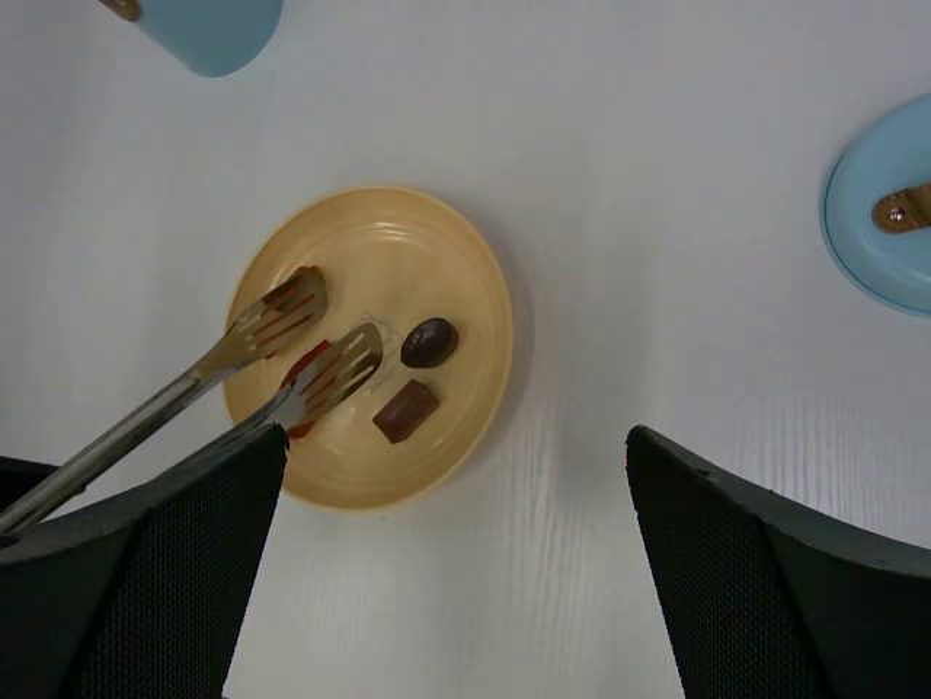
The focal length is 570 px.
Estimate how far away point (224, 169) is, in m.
0.432
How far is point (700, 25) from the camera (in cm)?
32.6
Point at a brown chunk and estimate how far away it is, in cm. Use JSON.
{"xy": [412, 404], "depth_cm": 32.9}
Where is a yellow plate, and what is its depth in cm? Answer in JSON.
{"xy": [402, 261], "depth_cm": 36.1}
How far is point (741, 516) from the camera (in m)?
0.088
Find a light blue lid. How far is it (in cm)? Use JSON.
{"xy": [888, 160], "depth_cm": 26.7}
